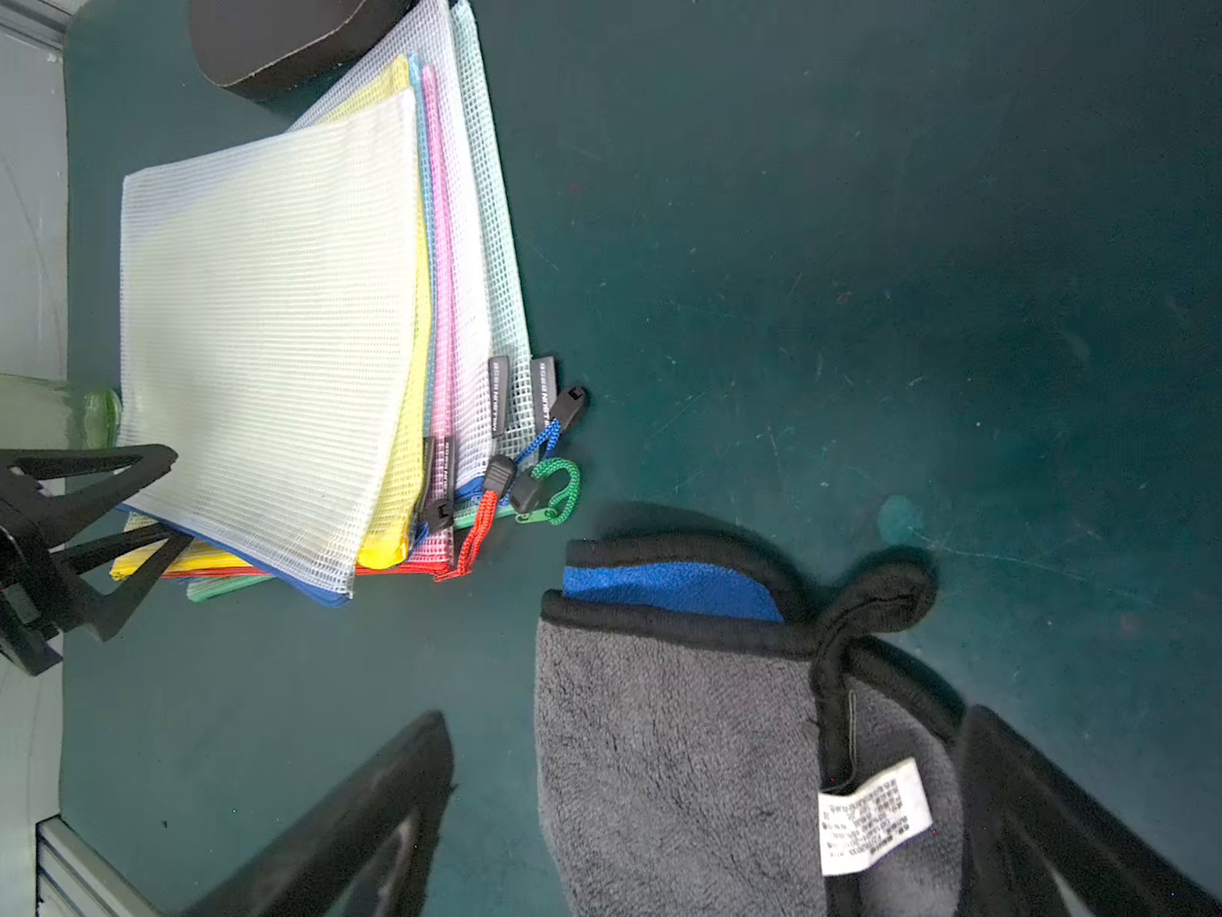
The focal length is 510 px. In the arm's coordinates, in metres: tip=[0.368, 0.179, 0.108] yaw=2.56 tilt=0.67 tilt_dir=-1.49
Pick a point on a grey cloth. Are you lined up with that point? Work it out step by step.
Grey cloth: pixel (677, 733)
Spot straight below the gripper: (820, 624)
Error right in the image ≈ -0.057 m
Error up in the image ≈ -0.048 m
Image right, in the arm's axes = (cos(yaw), sin(yaw)) = (cos(2.56), sin(2.56)) = (-0.836, 0.549)
Image up, in the arm's axes = (-sin(yaw), cos(yaw)) = (-0.549, -0.836)
Move = error right × image right + error up × image up = -0.057 × (-0.836, 0.549) + (-0.048) × (-0.549, -0.836) = (0.074, 0.009) m
Target = tip + move = (0.368, 0.179) + (0.074, 0.009) = (0.442, 0.188) m
Distance to move = √(0.074² + 0.009²) = 0.075 m
Lined up (within 0.02 m)? 0.075 ≥ 0.02, so no
